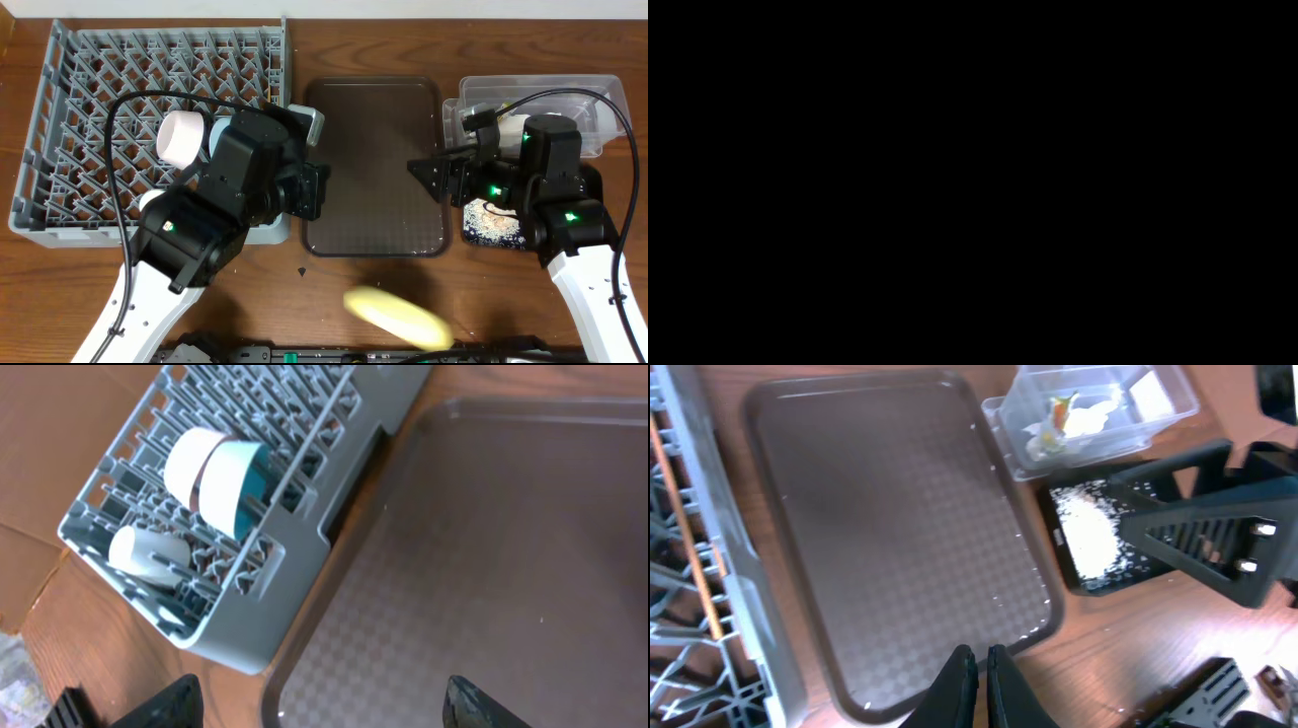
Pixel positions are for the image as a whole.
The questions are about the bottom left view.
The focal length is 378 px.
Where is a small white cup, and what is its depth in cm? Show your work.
Pixel: (141, 553)
Edges: (141, 579), (157, 531)
Size in the image = √((157 - 141)² + (579 - 531)²) = 51 px
Actual size ≈ 6.6 cm
Depth = focal length × actual size / size in the image = 378 × 6.6 / 51 = 48.9 cm
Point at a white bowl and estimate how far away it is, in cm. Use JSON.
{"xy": [188, 461], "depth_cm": 45.8}
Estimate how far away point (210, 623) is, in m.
0.346
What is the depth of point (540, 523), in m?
0.315
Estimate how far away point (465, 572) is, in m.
0.333
